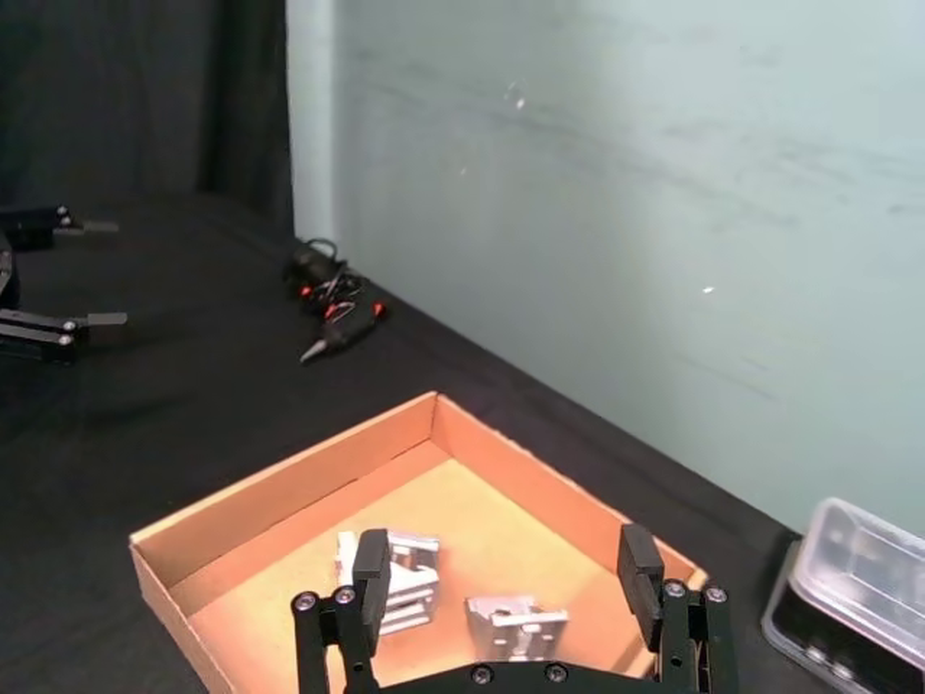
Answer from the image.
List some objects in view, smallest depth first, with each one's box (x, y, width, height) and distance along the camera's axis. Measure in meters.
silver metal bracket: [465, 596, 103, 66]; 0.244 m
silver metal bracket: [335, 531, 104, 105]; 0.258 m
brown cardboard box: [130, 393, 522, 301]; 0.289 m
clear plastic container: [789, 499, 136, 172]; 0.293 m
black soldering tool: [301, 289, 85, 74]; 0.492 m

